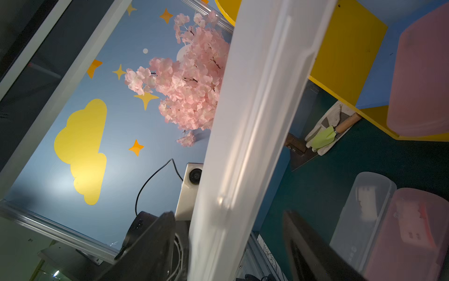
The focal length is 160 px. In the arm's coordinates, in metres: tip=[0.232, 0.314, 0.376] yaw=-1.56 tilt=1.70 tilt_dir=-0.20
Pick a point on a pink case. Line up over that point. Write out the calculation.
Pink case: at (410, 245)
Where the gripper would land: below the image
Offset right in the image ≈ 0.022 m
Offset up in the image ≈ 0.146 m
Image right, in the arm's axes = (cos(yaw), sin(yaw)) = (cos(-1.56), sin(-1.56)) = (0.011, -1.000)
Image up, in the arm's axes = (-sin(yaw), cos(yaw)) = (1.000, 0.011)
Move = offset right · image right + offset up · image up = 0.022 · (0.011, -1.000) + 0.146 · (1.000, 0.011) = (0.146, -0.020) m
Target = tip + move = (0.232, 0.314) + (0.146, -0.020) = (0.378, 0.294) m
Distance to move = √(0.146² + (-0.020)²) = 0.147 m
Lined up to begin with (within 0.02 m)? 0.147 ≥ 0.02, so no
